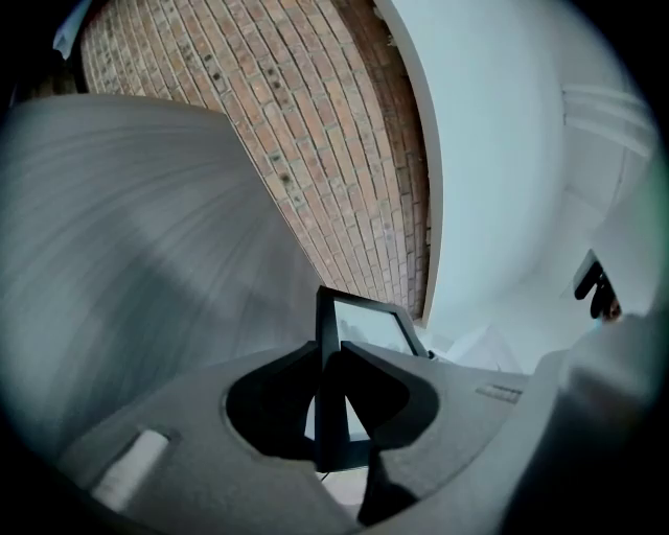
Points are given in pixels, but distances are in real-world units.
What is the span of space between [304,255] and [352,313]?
2.224 feet

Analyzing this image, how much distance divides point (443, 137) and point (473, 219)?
438 mm

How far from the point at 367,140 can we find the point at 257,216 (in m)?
0.511

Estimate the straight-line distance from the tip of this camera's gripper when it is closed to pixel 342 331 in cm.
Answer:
2.4

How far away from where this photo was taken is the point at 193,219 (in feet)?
0.741

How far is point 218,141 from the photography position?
330 mm

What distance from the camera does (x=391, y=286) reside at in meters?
1.097

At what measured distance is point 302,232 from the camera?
2.451ft

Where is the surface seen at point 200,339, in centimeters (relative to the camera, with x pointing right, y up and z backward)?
(-19.0, -10.5, -17.5)

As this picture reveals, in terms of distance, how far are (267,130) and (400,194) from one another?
63.3 cm

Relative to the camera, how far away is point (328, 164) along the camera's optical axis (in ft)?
1.868

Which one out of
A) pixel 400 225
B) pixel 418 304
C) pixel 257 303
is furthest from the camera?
pixel 418 304

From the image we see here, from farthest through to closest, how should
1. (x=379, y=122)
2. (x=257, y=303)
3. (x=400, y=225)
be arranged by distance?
1. (x=400, y=225)
2. (x=379, y=122)
3. (x=257, y=303)

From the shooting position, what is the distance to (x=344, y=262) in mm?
900

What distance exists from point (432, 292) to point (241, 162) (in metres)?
1.292

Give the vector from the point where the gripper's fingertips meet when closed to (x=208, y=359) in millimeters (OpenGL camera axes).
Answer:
(-189, -84, -65)

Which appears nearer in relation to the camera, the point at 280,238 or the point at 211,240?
the point at 211,240

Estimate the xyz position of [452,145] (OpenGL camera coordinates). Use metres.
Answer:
(0.442, 0.449, -0.418)

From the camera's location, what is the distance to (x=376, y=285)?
42.02 inches

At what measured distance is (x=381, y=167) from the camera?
0.595 meters

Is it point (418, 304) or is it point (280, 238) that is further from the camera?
point (418, 304)

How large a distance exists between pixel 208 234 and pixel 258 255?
15.9 centimetres

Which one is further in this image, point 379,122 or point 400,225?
point 400,225

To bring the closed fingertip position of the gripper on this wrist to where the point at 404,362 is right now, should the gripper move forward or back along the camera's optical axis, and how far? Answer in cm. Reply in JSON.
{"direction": "back", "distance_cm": 3.8}

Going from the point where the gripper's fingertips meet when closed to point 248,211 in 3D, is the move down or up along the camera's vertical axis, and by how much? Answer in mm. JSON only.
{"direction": "up", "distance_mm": 214}

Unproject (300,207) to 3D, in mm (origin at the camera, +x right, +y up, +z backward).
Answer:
(-144, 262, -669)

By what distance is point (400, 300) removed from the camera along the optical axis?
1234mm
